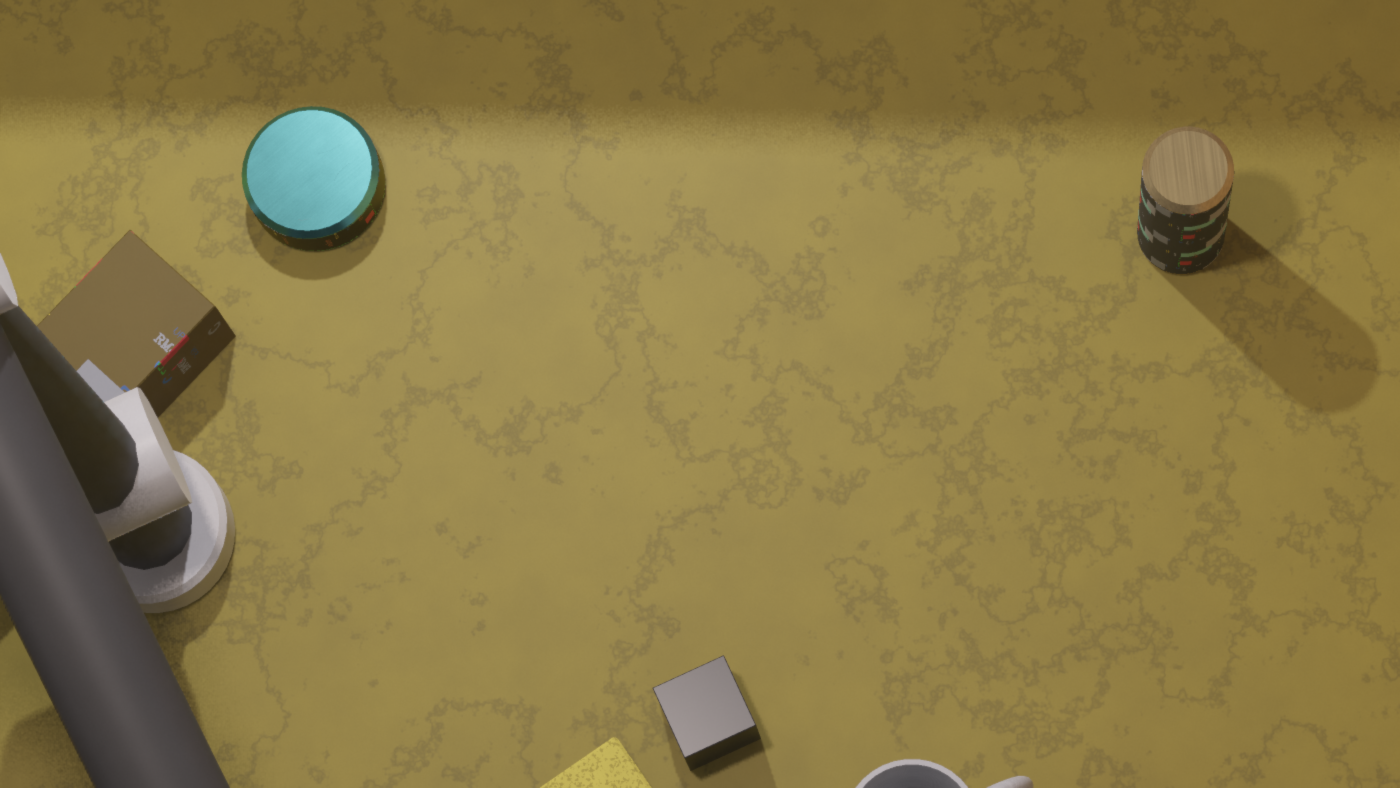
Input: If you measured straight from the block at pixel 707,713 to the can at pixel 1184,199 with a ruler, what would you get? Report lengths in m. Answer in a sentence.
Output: A string stretched from the block at pixel 707,713 to the can at pixel 1184,199 would measure 0.41 meters.
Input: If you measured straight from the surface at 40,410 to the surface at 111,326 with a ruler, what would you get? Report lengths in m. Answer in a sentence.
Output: A string stretched from the surface at 40,410 to the surface at 111,326 would measure 0.56 meters.
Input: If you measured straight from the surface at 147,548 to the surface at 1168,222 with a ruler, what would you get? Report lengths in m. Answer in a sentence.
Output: A string stretched from the surface at 147,548 to the surface at 1168,222 would measure 0.63 meters.
